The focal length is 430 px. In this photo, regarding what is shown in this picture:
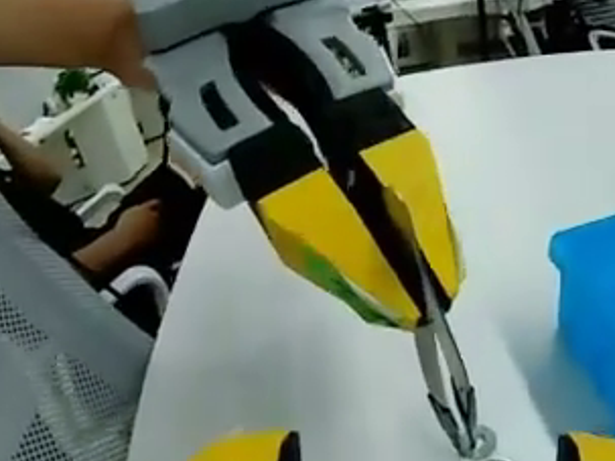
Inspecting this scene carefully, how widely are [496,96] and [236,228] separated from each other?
35.5 cm

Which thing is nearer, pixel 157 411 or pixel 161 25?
pixel 161 25

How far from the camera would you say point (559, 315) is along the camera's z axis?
175 millimetres

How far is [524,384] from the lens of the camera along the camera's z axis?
16.5cm

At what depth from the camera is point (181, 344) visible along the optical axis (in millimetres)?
263

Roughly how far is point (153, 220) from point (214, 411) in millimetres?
658

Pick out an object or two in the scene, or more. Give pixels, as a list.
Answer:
- tweezers [447, 372]

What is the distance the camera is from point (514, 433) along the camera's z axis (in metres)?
0.147

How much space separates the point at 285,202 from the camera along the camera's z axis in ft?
0.365

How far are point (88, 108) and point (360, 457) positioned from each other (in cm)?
332.6

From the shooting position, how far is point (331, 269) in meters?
0.105

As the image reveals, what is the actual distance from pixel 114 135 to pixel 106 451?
3.199 meters

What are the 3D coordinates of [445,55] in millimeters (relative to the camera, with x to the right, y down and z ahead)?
(896, -1229, 2693)

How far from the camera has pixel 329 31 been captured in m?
0.147

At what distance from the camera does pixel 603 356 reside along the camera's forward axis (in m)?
0.134

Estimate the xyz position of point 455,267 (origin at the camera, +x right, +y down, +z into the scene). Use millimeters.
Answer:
(37, 9, 103)

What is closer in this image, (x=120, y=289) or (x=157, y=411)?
(x=157, y=411)

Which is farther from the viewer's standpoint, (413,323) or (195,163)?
(195,163)
